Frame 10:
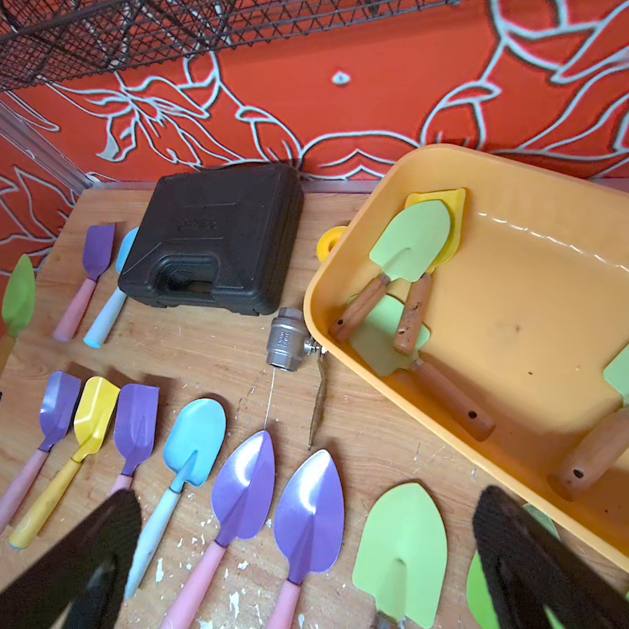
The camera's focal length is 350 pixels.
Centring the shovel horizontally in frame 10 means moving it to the right.
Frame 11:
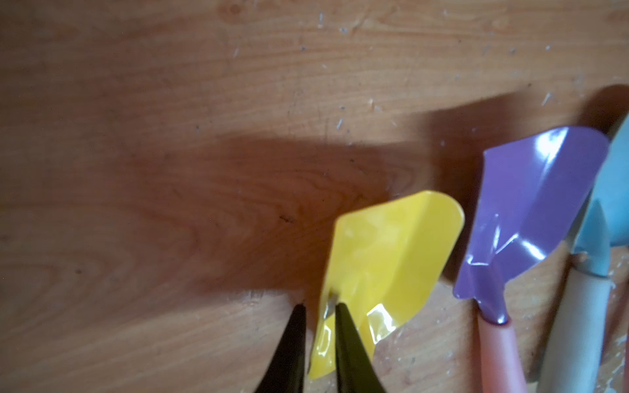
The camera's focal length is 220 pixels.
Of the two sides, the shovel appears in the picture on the right.
